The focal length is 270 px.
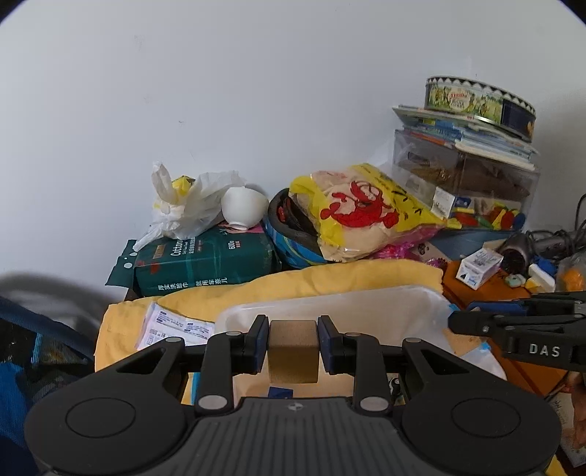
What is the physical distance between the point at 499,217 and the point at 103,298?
1.067 m

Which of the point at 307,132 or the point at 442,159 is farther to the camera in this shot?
the point at 307,132

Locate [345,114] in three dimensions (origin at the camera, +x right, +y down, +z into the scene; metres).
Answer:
(0.128, -0.347, 0.579)

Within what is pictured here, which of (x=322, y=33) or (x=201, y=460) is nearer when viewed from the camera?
(x=201, y=460)

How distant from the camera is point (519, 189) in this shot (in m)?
0.468

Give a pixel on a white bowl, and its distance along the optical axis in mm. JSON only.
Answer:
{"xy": [244, 211], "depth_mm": 526}

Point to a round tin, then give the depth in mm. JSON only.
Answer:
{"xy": [480, 103], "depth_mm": 335}

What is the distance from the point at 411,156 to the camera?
1.823 ft

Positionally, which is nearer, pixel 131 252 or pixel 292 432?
pixel 292 432

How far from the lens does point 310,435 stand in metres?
0.050

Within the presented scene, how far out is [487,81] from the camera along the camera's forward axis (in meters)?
0.573

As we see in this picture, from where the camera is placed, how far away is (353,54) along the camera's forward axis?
0.496m

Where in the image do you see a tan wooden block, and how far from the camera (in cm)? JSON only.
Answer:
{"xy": [293, 350], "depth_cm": 12.4}

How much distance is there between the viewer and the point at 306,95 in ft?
1.757

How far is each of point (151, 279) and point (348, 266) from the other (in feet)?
1.195

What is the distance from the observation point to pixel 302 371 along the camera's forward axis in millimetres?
127

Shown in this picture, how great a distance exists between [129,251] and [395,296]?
56.1 cm

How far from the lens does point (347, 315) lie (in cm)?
32.0

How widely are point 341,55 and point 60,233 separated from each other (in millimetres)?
841

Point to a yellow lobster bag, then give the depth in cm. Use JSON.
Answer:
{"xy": [366, 212], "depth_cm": 44.2}

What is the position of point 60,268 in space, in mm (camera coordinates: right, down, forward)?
(-677, 26, 583)

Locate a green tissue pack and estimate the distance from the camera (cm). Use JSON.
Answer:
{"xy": [205, 260], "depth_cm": 47.2}

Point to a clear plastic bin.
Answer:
(366, 311)
